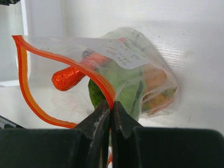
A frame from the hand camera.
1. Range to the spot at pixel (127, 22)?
about 35.9 cm
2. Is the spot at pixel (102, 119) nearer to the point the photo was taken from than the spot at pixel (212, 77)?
yep
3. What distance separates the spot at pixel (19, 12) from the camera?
about 50.1 cm
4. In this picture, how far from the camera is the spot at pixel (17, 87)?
about 56.9 cm
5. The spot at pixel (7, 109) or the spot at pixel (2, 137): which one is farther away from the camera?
the spot at pixel (7, 109)
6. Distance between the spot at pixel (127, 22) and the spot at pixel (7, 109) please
about 58.8 cm
